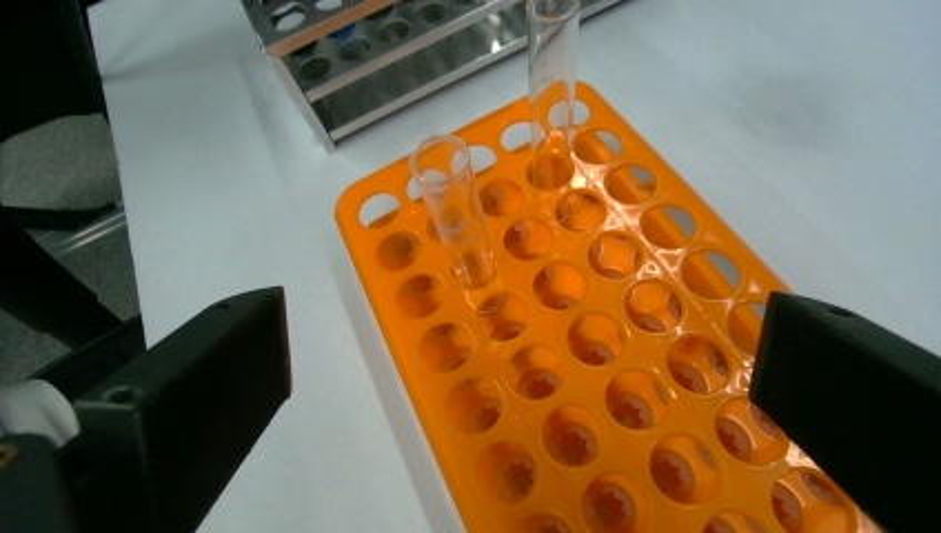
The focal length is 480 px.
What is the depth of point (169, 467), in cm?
6.1
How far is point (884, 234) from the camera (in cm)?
20.7
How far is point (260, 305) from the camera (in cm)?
8.5
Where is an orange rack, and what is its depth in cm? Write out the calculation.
Pixel: (573, 367)
Endpoints: (423, 424), (777, 277)
Size in pixels = √((777 − 423)² + (424 − 277)²) = 383 px
Physical size ≈ 12.5 cm
Depth = focal length × physical size / size in pixels = 480 × 12.5 / 383 = 15.7 cm
